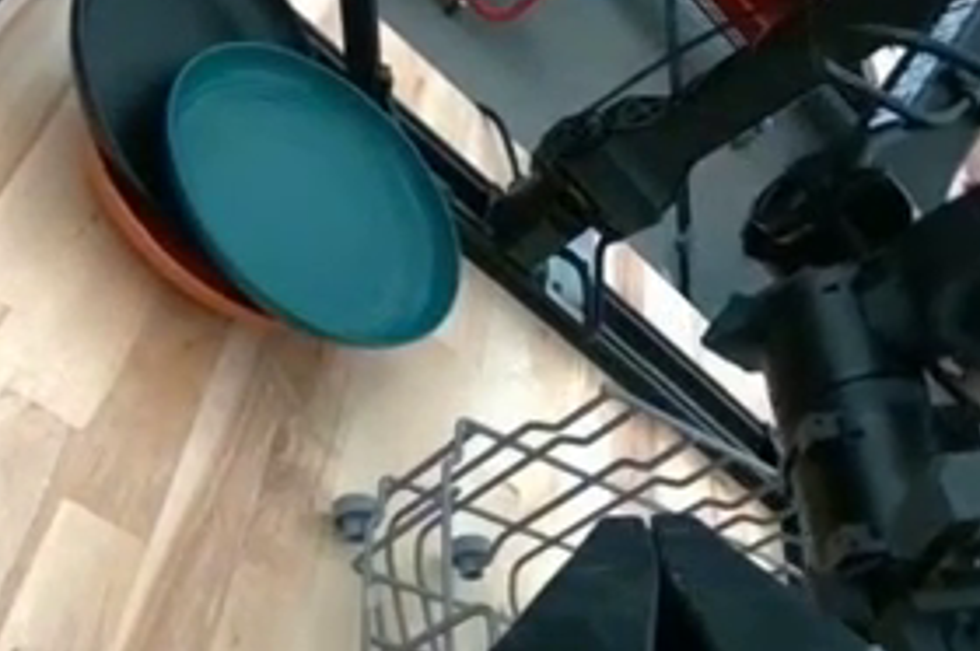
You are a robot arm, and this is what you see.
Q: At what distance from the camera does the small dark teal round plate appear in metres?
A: 0.645
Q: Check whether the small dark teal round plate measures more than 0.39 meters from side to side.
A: no
